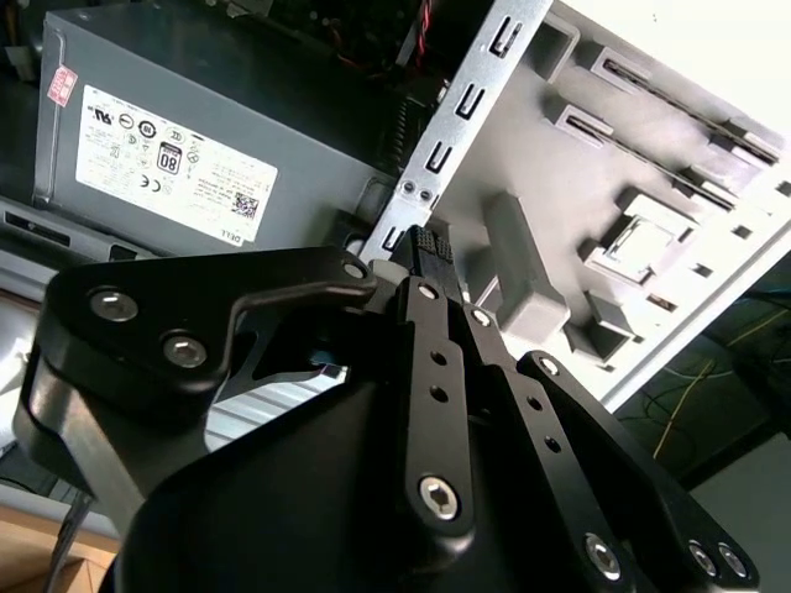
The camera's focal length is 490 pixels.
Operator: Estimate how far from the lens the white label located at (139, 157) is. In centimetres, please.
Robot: 19.8 centimetres
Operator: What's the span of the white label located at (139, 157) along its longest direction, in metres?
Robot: 0.077 metres
